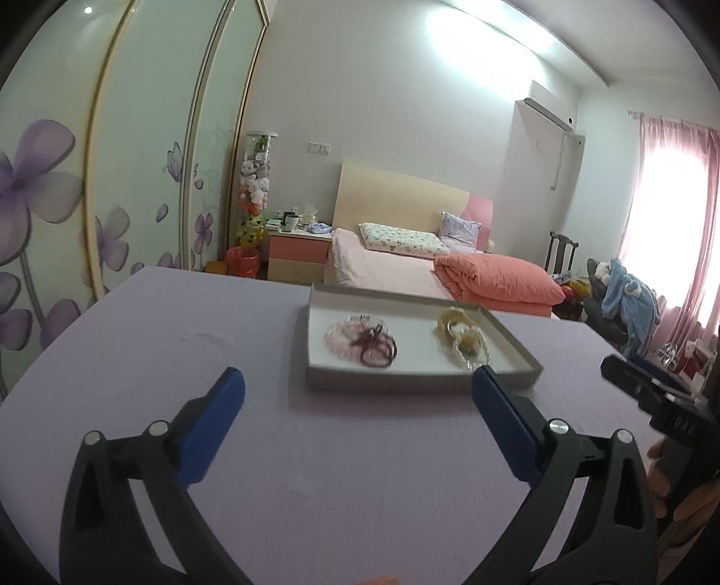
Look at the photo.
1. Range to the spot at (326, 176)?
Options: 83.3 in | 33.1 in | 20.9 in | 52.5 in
83.3 in
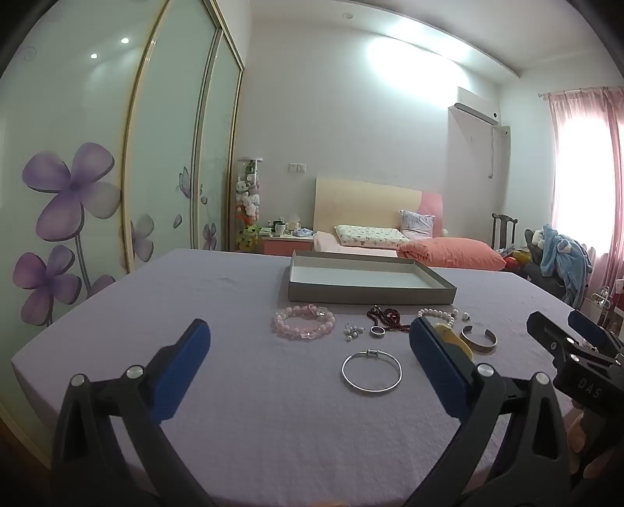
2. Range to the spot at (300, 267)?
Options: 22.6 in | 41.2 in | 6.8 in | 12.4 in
22.6 in
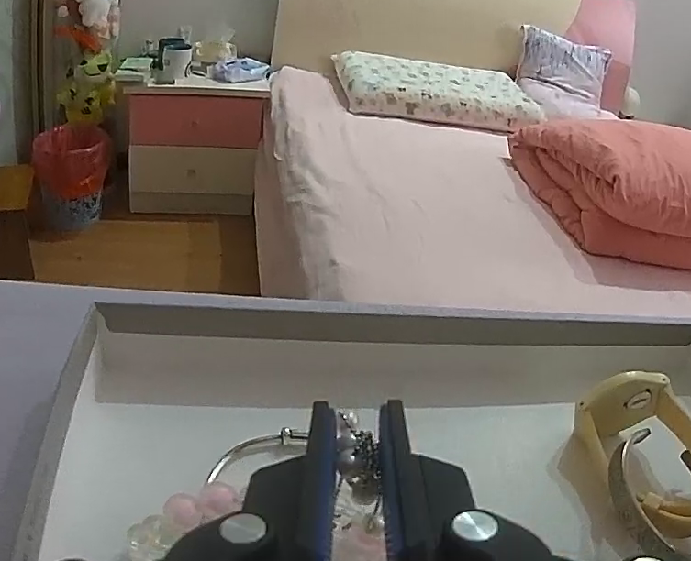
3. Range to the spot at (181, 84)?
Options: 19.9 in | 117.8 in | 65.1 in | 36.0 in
65.1 in
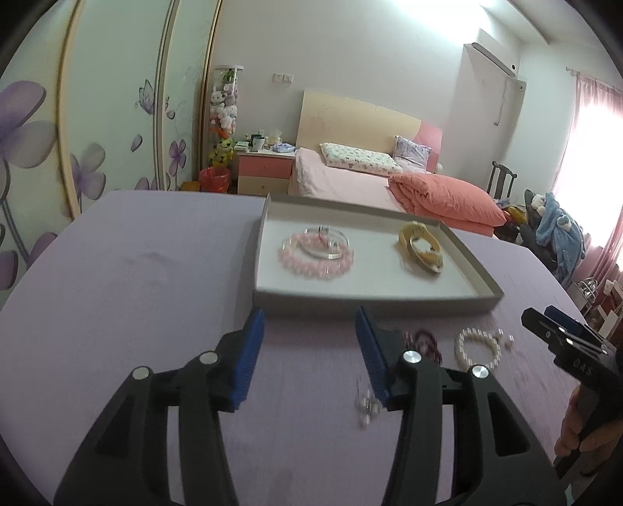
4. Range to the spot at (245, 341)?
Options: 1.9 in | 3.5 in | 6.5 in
3.5 in
